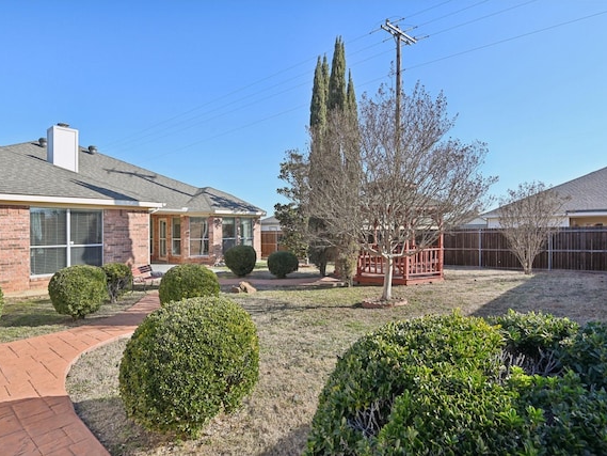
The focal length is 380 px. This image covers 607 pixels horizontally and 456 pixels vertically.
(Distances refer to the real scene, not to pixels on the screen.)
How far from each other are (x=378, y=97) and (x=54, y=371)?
7.95 metres

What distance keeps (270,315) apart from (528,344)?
19.6 ft

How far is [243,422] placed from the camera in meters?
3.48

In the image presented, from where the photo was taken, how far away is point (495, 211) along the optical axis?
23.9m

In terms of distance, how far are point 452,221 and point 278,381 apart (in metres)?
6.46

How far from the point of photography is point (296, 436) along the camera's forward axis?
3.24 m

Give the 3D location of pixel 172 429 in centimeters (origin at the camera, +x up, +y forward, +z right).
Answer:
(-159, 300, -104)

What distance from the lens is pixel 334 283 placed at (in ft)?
43.6

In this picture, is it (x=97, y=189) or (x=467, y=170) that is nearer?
(x=467, y=170)

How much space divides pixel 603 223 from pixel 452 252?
785 cm

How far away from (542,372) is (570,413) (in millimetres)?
1097

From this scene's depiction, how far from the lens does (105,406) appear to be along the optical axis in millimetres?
3802

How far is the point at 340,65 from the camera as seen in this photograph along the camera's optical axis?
16397mm

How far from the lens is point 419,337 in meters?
2.34

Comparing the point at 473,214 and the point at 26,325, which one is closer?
the point at 26,325

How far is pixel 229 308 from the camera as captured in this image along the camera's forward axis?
137 inches

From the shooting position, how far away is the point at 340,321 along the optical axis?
24.5 ft

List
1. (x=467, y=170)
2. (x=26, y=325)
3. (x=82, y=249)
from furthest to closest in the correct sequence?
(x=82, y=249)
(x=467, y=170)
(x=26, y=325)

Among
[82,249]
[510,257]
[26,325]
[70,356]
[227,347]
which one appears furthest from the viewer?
[510,257]

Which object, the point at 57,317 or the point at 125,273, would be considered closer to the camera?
the point at 57,317

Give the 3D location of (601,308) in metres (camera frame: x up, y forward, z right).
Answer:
(-1.76, 8.52, 6.52)

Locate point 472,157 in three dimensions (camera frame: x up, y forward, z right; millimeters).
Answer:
(1608, 8811, 3845)

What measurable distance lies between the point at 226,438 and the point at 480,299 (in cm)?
829
